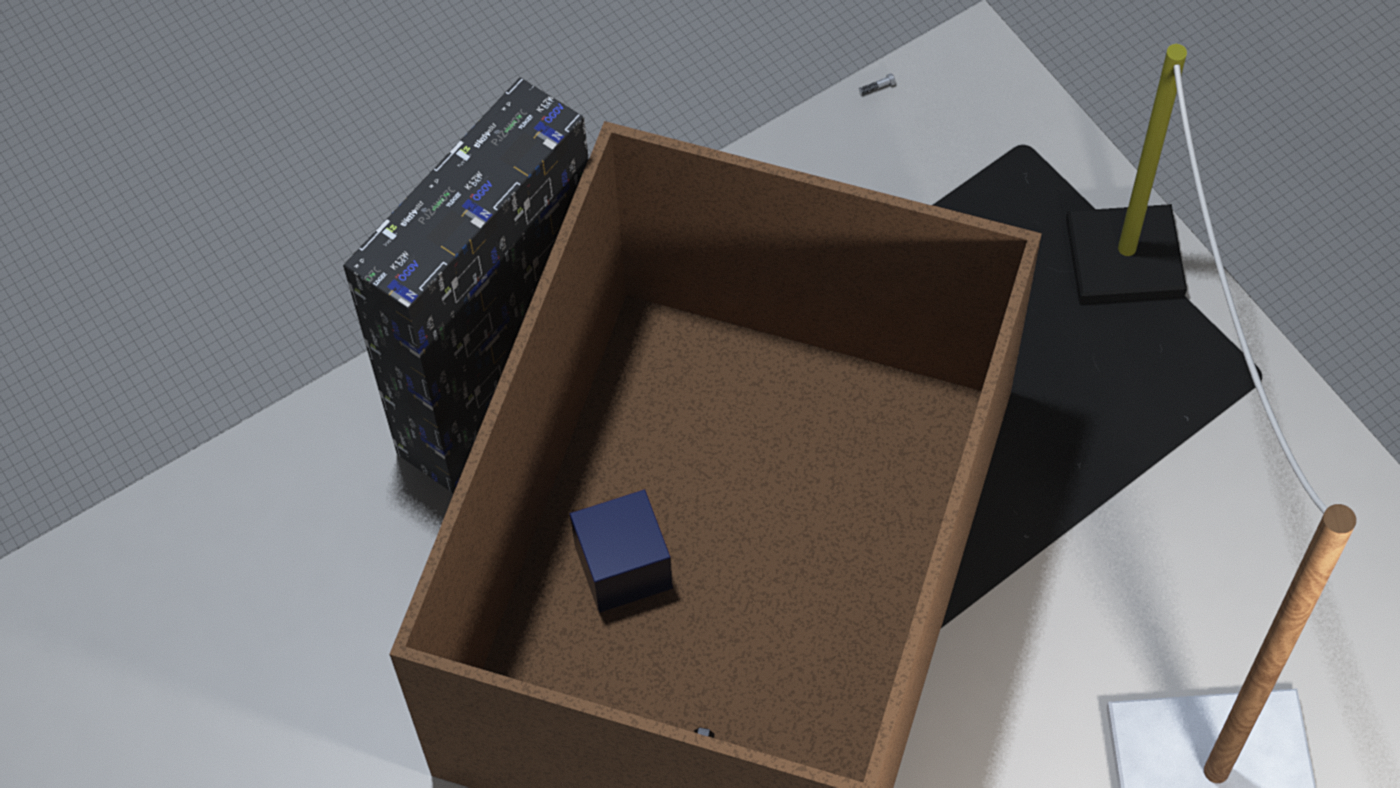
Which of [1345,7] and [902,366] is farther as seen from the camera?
[1345,7]

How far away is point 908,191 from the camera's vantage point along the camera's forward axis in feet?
6.25

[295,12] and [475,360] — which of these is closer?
[475,360]

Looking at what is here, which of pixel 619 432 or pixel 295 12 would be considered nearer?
pixel 619 432

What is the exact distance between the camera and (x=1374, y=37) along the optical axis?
292.2 cm

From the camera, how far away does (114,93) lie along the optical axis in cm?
292.0

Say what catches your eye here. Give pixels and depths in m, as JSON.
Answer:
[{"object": "box", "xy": [464, 273], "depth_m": 1.597}]

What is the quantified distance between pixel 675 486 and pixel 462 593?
0.765ft

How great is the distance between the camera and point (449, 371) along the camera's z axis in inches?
65.50

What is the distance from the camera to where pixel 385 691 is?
1723 mm

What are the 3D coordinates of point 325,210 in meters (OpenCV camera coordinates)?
(-0.425, -0.208, 2.839)

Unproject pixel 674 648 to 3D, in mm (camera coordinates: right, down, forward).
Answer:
(-18, 176, 1729)

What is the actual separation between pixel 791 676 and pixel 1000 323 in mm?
282

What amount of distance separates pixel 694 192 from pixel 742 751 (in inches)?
16.56

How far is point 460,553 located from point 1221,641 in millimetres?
538

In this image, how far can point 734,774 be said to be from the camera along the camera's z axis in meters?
1.49

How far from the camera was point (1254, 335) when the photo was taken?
1.84m

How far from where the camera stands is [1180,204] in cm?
282.1
